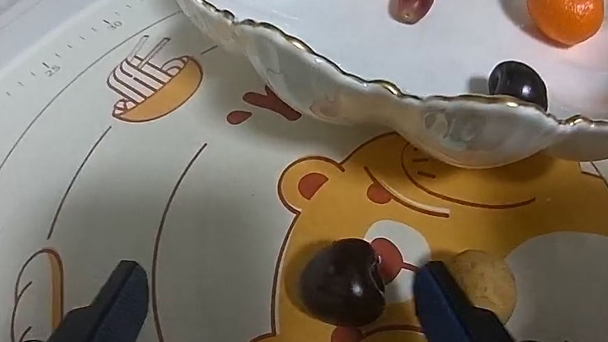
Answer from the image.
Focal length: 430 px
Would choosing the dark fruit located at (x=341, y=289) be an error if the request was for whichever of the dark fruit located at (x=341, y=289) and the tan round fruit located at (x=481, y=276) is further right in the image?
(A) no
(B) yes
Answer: (B)
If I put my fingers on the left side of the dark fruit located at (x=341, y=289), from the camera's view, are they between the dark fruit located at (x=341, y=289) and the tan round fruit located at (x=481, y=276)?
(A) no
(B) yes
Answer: (A)
